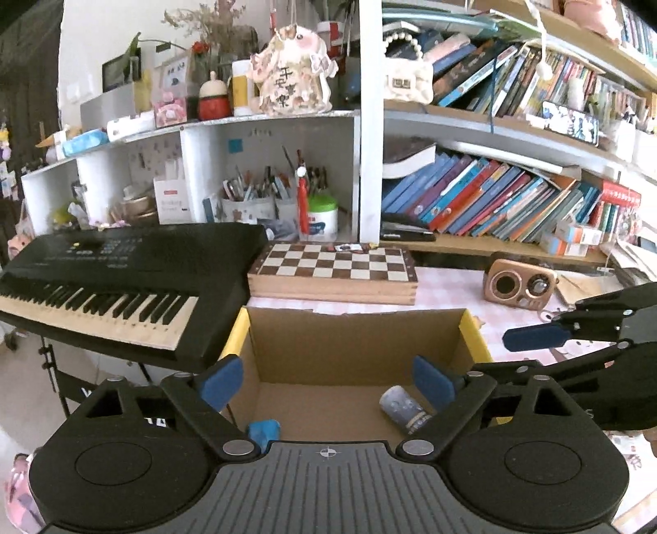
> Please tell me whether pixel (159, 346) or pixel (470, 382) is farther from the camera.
Pixel (159, 346)
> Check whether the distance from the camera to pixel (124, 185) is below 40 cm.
No
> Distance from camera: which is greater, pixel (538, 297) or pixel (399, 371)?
Pixel (538, 297)
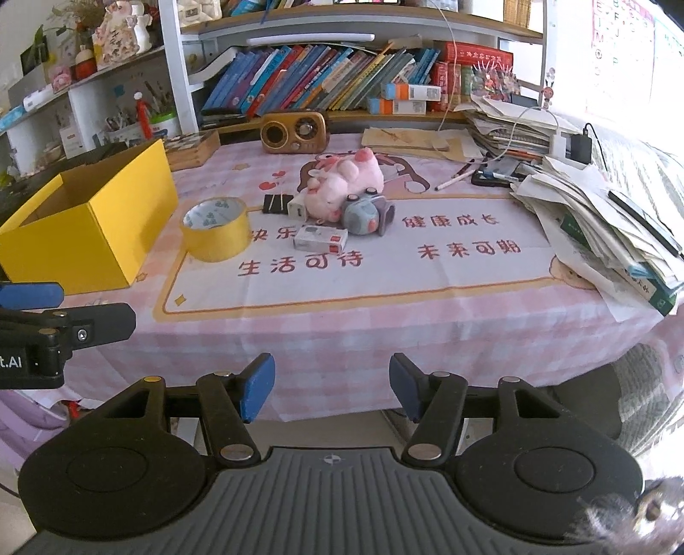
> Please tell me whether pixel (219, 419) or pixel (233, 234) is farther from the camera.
Pixel (233, 234)
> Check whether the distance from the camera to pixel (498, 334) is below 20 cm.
No
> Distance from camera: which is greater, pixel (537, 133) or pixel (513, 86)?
Pixel (513, 86)
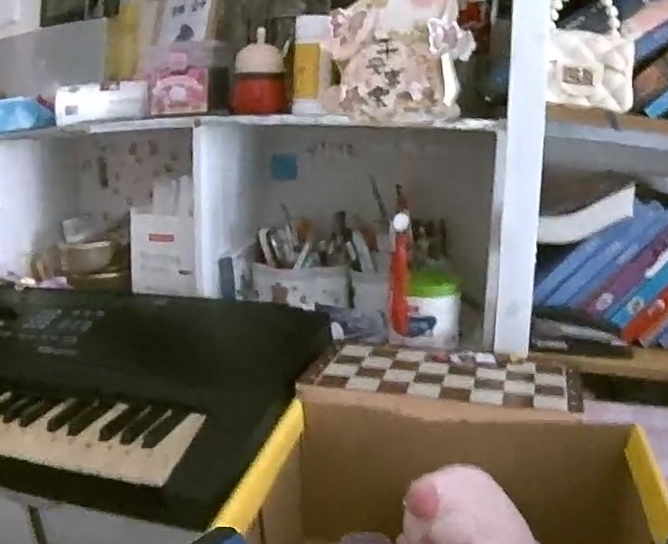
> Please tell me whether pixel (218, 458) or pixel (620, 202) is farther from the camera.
Pixel (620, 202)
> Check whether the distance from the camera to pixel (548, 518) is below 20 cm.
No
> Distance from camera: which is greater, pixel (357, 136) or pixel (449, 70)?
Pixel (357, 136)
